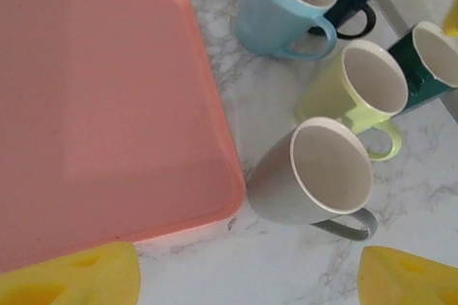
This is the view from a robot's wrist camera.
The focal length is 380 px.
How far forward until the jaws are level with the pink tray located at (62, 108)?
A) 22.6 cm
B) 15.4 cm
A) 22.6 cm
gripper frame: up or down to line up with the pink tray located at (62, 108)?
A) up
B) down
B) down
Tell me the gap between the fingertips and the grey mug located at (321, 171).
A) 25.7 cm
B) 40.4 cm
A) 25.7 cm
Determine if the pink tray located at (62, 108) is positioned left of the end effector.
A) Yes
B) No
A) Yes
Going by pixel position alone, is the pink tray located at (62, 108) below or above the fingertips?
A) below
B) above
B) above
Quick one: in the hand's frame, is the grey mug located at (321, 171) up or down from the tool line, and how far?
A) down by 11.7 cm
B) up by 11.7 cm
A) down by 11.7 cm
